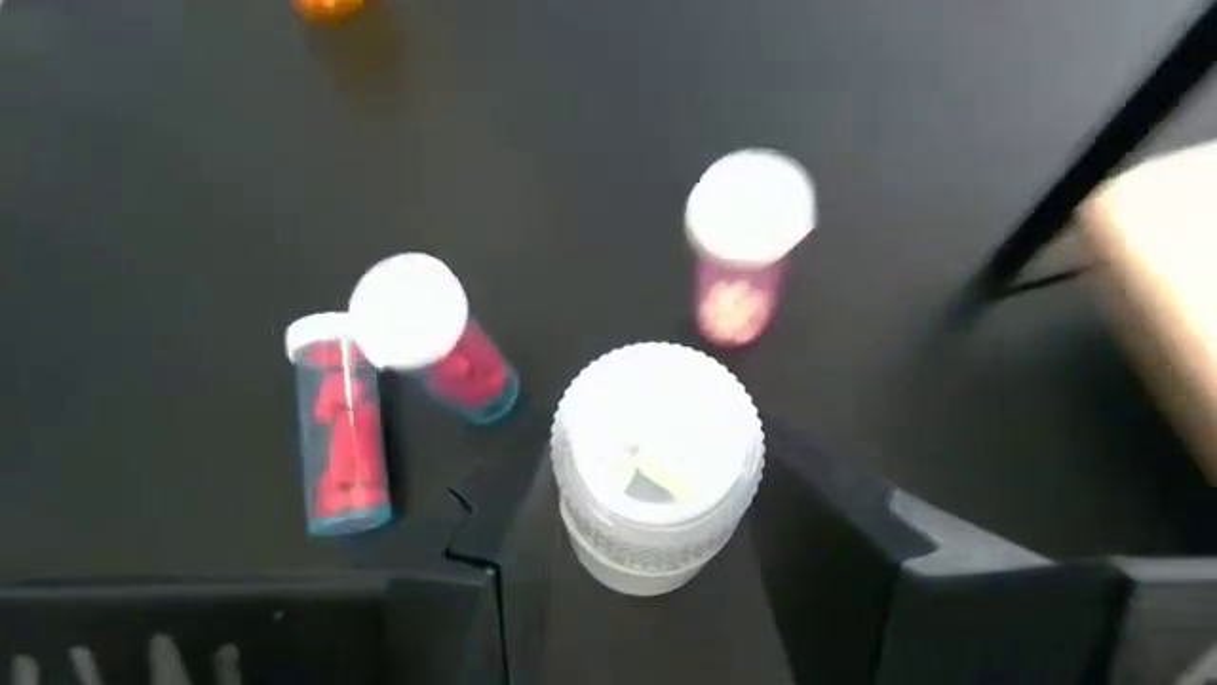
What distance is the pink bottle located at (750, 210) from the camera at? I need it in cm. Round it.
Depth: 14 centimeters.
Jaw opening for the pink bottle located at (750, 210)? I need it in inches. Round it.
Probably around 1 inch.
